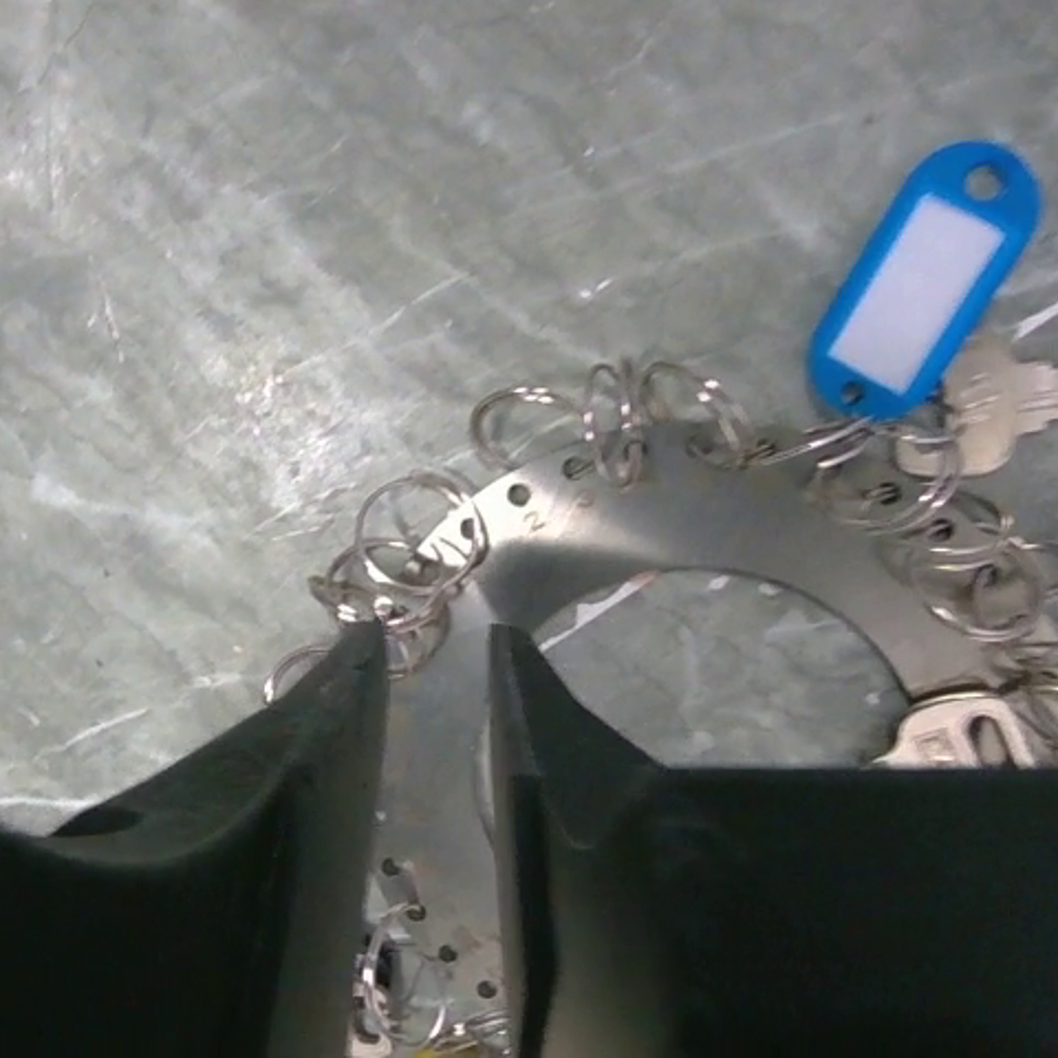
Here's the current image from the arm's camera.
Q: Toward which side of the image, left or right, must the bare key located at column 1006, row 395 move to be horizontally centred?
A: Left.
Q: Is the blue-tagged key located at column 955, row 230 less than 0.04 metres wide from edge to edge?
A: Yes.
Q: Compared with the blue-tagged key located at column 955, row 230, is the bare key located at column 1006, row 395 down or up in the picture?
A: Down.
